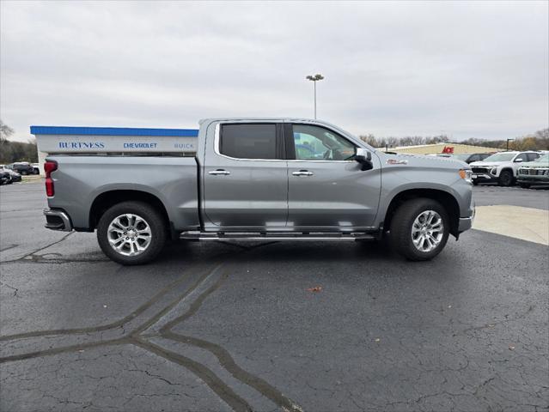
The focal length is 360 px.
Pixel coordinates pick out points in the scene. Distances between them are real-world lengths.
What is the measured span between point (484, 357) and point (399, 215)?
8.26ft

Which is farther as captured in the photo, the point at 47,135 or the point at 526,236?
the point at 47,135

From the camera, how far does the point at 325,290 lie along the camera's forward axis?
4.10 m

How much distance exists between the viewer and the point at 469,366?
263 centimetres

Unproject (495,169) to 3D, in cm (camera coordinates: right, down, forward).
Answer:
(1166, -193, 1886)

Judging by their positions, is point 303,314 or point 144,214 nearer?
point 303,314

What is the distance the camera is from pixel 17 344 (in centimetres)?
294

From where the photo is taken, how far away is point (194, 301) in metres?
3.82

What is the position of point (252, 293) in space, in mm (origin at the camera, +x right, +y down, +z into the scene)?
(-251, 990, 4016)

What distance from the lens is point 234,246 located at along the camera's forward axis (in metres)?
6.13

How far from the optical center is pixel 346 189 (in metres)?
4.95

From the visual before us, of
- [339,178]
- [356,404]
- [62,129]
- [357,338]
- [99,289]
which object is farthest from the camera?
[62,129]

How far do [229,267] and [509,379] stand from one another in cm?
339

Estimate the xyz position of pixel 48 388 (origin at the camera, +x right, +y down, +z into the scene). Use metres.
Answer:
(-1.50, 1.21, 2.37)

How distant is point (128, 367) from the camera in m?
2.61

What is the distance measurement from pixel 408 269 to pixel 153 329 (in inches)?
132

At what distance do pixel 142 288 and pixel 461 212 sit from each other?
14.5 feet

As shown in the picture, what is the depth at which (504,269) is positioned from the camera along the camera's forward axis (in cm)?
483

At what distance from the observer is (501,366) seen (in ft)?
8.61

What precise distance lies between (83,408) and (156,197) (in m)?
3.08

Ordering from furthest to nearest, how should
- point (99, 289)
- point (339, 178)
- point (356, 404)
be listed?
point (339, 178)
point (99, 289)
point (356, 404)

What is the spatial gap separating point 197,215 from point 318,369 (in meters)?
2.91

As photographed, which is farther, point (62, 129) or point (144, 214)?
point (62, 129)
